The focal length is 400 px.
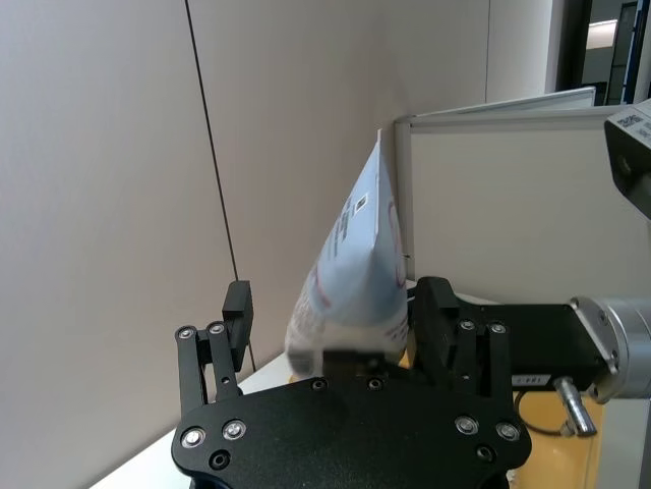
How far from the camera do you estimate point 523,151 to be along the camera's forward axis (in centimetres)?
69.4

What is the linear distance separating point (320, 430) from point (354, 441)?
1.0cm

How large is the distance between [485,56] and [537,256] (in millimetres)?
652

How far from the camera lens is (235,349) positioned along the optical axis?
0.15 metres

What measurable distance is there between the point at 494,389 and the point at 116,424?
20.17 inches

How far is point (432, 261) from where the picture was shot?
903mm

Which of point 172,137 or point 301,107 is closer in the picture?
point 172,137

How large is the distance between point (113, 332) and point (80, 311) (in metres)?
0.05

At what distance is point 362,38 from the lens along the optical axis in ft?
2.27

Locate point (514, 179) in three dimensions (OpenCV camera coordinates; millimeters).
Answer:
(344, -120, 723)

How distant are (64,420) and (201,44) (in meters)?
0.46

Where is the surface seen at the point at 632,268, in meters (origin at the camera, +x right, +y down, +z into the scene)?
(0.506, 0.037, 0.651)

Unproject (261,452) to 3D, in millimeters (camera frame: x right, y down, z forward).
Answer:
(-17, 57, 110)

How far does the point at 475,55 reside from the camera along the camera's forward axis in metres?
1.04

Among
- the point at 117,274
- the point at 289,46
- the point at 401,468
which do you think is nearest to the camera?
the point at 401,468

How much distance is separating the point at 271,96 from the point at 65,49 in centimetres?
27.0

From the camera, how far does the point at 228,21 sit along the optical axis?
497mm

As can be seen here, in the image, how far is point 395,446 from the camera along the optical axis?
0.369ft

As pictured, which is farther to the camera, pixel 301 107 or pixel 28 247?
pixel 301 107

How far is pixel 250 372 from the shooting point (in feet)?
2.32

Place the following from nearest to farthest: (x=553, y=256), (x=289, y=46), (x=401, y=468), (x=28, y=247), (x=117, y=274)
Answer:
(x=401, y=468)
(x=28, y=247)
(x=117, y=274)
(x=289, y=46)
(x=553, y=256)

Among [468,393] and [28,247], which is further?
[28,247]

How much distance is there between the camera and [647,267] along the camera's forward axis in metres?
0.64
